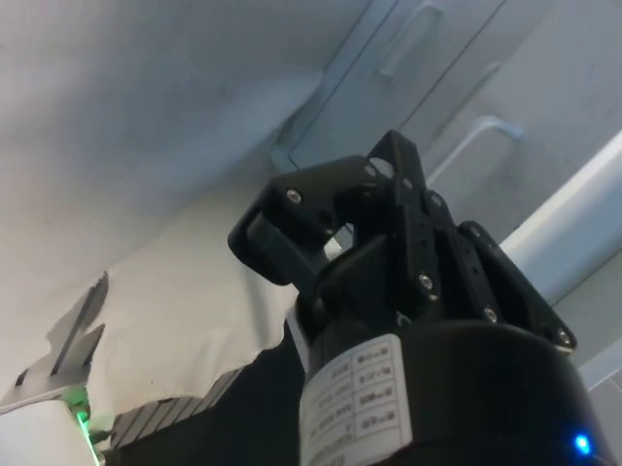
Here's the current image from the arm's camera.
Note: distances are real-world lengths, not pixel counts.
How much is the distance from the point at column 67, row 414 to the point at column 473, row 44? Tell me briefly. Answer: roughly 0.599 m
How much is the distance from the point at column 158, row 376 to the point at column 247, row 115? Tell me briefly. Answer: roughly 0.506 m
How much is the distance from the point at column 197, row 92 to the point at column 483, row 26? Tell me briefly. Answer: roughly 0.223 m
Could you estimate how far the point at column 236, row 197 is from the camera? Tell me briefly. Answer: 0.617 m.
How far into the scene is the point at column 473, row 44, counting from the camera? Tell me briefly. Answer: Somewhere near 0.454 m.
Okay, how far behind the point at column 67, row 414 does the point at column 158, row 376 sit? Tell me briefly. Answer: Estimated 0.175 m.
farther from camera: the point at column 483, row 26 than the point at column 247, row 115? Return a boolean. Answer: false
